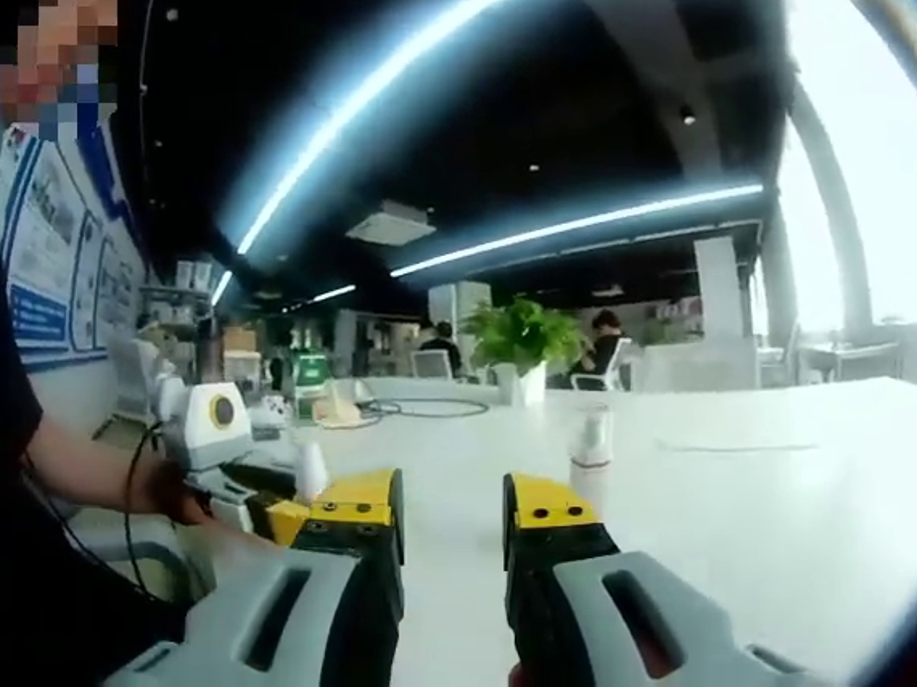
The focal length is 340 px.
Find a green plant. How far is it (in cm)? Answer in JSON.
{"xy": [523, 333], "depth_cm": 93.7}
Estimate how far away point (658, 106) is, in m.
2.084
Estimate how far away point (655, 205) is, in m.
3.435
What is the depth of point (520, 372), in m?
0.952
